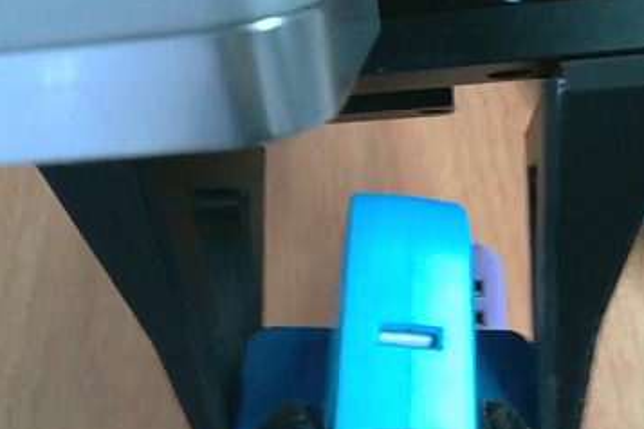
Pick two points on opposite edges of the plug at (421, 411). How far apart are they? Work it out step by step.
Real span ≈ 1.7 cm
Endpoints: (332, 411), (478, 411)
Apparent span = 478 - 332 = 146 px
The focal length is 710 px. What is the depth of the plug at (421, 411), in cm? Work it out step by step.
Distance from the camera = focal length · real span / apparent span = 710 · 1.7 / 146 = 8.3 cm
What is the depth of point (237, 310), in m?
0.146
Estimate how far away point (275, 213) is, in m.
0.266
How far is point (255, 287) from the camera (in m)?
0.161
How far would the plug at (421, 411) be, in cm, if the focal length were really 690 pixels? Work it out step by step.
Distance from the camera = focal length · real span / apparent span = 690 · 1.7 / 146 = 8.0 cm
